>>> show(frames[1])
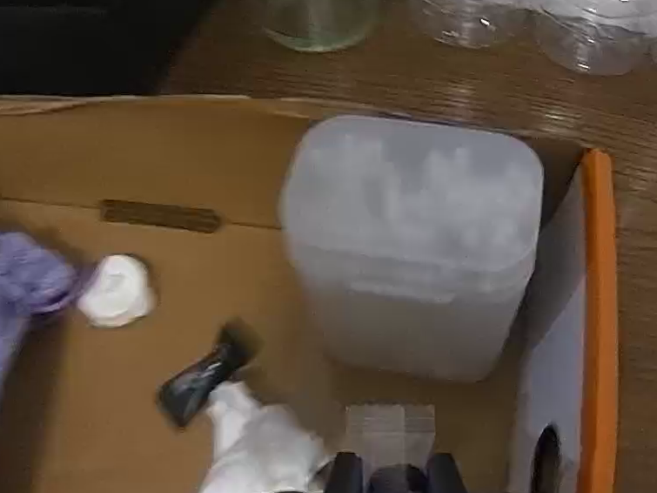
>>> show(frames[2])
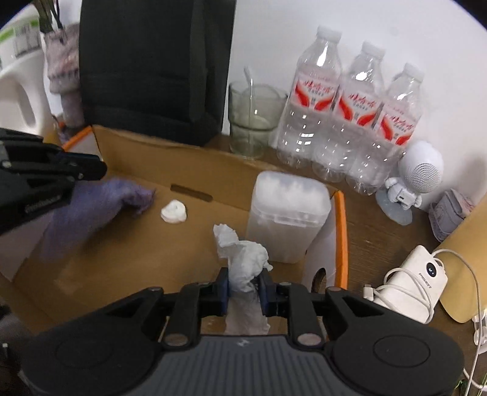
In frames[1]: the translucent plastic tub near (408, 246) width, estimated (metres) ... 0.07
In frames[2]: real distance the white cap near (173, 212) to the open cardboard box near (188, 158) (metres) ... 0.06
